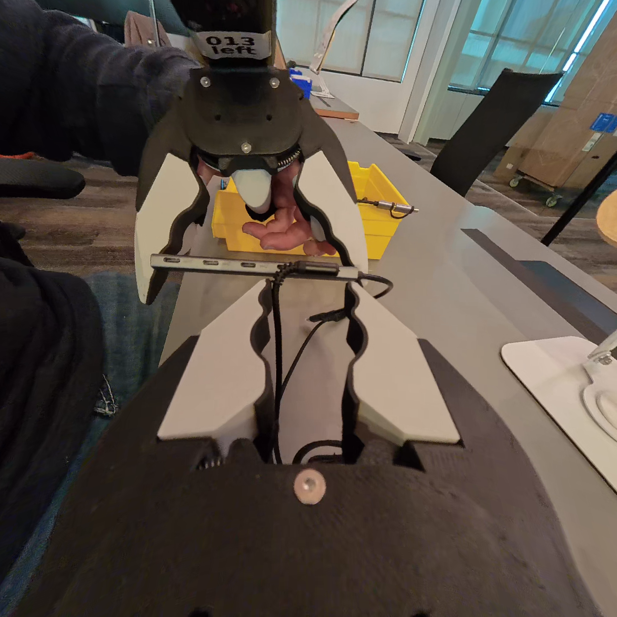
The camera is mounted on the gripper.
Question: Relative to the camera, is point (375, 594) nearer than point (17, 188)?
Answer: yes

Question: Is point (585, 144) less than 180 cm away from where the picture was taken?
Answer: no

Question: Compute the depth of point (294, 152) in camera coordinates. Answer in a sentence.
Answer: It's roughly 16.8 cm from the lens.

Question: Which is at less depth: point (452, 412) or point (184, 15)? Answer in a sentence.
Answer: Point (452, 412) is closer to the camera.

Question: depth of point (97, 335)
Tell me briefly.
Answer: 28.7 cm from the camera.

